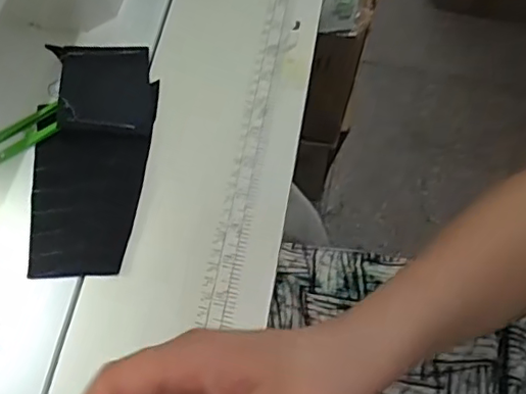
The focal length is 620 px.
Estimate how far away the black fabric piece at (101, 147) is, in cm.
43.5
